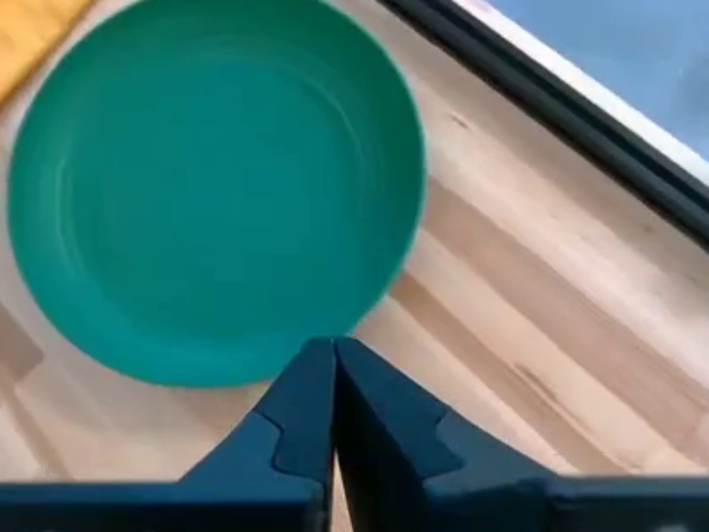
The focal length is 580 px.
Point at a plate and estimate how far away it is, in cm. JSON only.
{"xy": [218, 168], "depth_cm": 38.0}
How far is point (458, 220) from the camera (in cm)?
36.3
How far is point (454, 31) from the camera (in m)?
0.385
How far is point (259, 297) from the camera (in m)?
0.361
